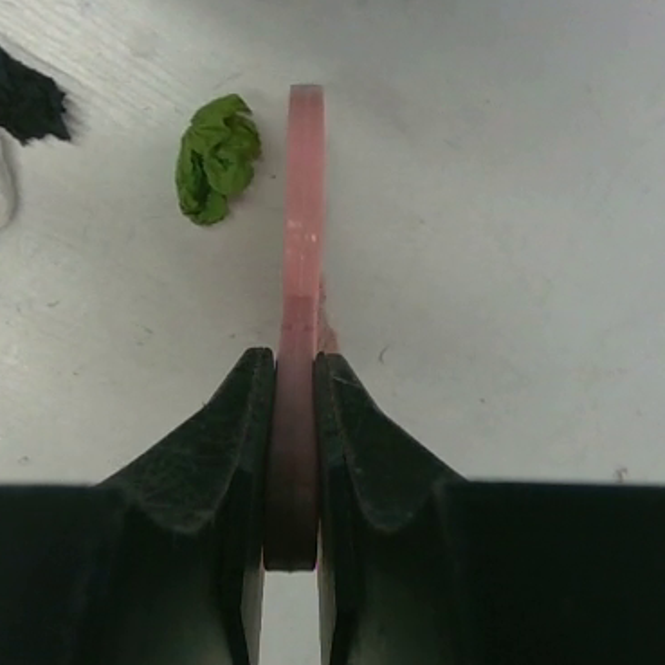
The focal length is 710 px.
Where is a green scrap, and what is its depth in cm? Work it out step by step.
Pixel: (217, 159)
Edge pixels: (188, 216), (244, 104)
Size in pixels = √((244 - 188)² + (216 - 104)²) = 125 px
True size ≈ 4.6 cm
Distance = focal length × true size / size in pixels = 710 × 4.6 / 125 = 26.1 cm
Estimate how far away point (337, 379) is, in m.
0.123
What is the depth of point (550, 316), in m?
0.323
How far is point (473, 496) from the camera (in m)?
0.034
